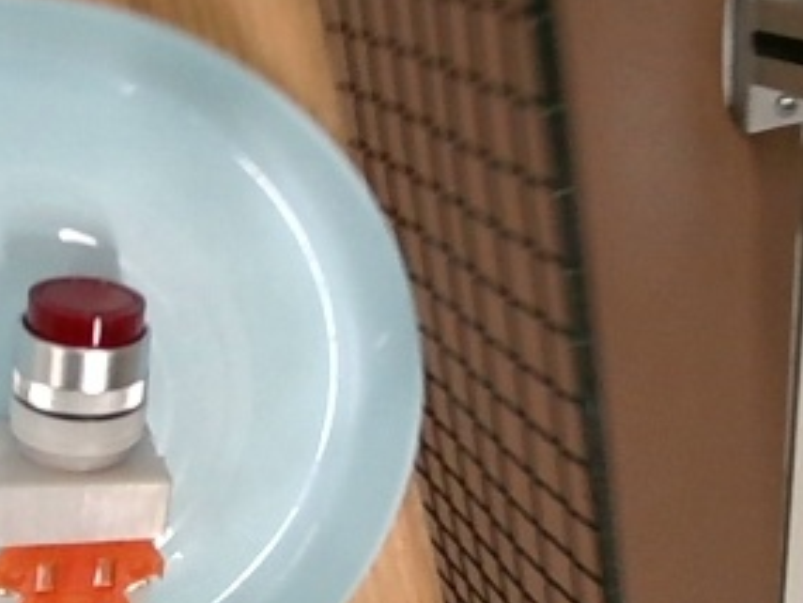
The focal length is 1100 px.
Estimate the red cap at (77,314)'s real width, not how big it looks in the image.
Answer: Around 2.3 centimeters.
